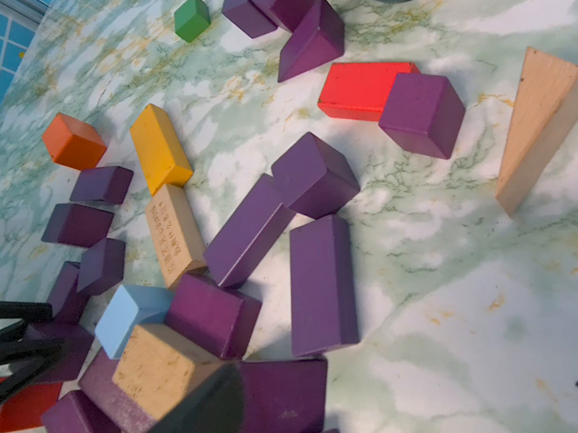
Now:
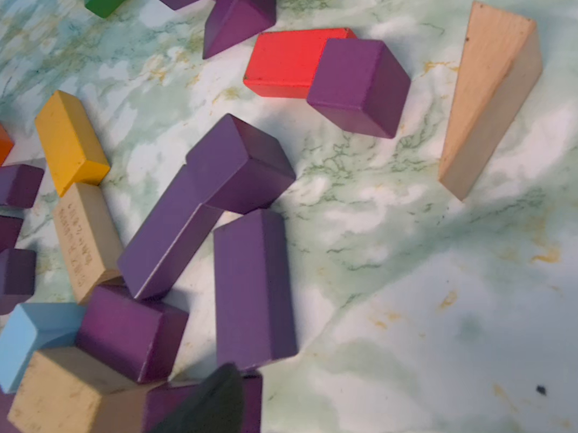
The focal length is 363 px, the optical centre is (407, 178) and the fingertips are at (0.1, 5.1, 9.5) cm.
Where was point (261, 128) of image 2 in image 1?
[332, 145]
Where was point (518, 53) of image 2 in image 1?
[567, 93]
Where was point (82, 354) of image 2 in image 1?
[171, 331]
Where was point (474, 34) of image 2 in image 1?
[528, 76]
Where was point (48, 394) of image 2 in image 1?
[148, 361]
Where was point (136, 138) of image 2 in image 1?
[216, 148]
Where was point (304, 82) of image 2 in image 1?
[376, 108]
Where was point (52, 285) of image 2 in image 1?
[139, 271]
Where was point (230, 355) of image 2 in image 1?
[303, 339]
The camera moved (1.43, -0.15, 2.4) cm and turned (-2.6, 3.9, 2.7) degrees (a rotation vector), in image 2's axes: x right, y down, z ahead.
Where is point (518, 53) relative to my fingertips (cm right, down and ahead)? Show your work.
Match in image 1: (567, 93)
Lens distortion: small
Corrected for the turn = (567, 93) rotated by (2.6, -3.9, -2.7) degrees = (536, 71)
Shift in x = 536 − 518 = 18 px
Pixels from centre = 536 − 407 = 129 px
Depth = (focal length × move right − pixels from centre × move ahead) ÷ shift = (363 × 1.43 − 129 × 2.4) ÷ 18 = (519.09 − 309.6) ÷ 18 = 209.49 ÷ 18 = 11.6 cm
Right of the camera ≈ 3.6 cm
Down from the camera ≈ -3.7 cm
Offset = (right, down, depth) − fingertips = (3.6, -3.7, 11.6) − (0.1, 5.1, 9.5) = (3.5, -8.8, 2.1) cm
Would closing now pinch that exact spot? no
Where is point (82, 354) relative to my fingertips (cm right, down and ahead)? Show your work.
Match in image 1: (171, 331)
Lens distortion: small
Corrected for the turn = (171, 331) rotated by (2.6, -3.9, -2.7) degrees = (147, 330)
Shift in x = 147 − 82 = 65 px
Pixels from centre = 147 − 407 = -260 px
Depth = (focal length × move right − pixels from centre × move ahead) ÷ shift = (363 × 1.43 − (-260) × 2.4) ÷ 65 = (519.09 − (-624)) ÷ 65 = 1143.09 ÷ 65 = 17.6 cm
Right of the camera ≈ -15.9 cm
Down from the camera ≈ 8.0 cm
Offset = (right, down, depth) − fingertips = (-15.9, 8.0, 17.6) − (0.1, 5.1, 9.5) = (-16.0, 2.9, 8.1) cm
Would closing now pinch that exact spot? no
